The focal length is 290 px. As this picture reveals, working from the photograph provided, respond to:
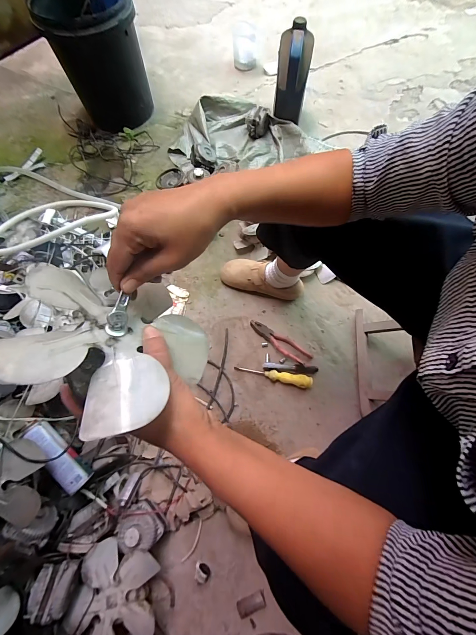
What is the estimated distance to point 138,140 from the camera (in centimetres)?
99.0

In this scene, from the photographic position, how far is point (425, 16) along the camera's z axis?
3.908 ft

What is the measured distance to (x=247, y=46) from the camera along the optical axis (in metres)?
1.078

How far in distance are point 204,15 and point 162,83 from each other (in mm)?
507

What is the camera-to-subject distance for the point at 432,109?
1008 millimetres

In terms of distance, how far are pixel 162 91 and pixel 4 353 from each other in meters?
1.339

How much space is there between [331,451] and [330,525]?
12.6 centimetres

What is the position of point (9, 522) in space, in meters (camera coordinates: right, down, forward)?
(-0.392, 0.347, 0.546)

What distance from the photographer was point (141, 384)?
250mm

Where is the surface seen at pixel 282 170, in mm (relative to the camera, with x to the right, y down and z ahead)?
(47, -155, 285)

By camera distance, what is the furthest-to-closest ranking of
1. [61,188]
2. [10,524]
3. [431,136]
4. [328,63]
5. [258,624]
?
[328,63] → [61,188] → [258,624] → [10,524] → [431,136]

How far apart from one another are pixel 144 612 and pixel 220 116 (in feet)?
4.364

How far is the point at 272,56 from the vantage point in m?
1.151

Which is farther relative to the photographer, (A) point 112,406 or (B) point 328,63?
(B) point 328,63

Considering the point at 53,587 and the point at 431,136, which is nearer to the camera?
the point at 431,136

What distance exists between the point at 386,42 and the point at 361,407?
5.149ft

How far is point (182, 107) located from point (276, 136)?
437mm

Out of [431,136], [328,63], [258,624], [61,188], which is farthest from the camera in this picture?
[328,63]

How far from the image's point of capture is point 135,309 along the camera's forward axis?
0.995 feet

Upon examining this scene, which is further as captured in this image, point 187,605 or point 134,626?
point 187,605

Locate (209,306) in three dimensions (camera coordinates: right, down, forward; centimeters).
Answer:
(-8.0, -3.9, 83.4)

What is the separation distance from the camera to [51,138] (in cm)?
103.9

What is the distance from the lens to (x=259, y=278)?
0.772 meters
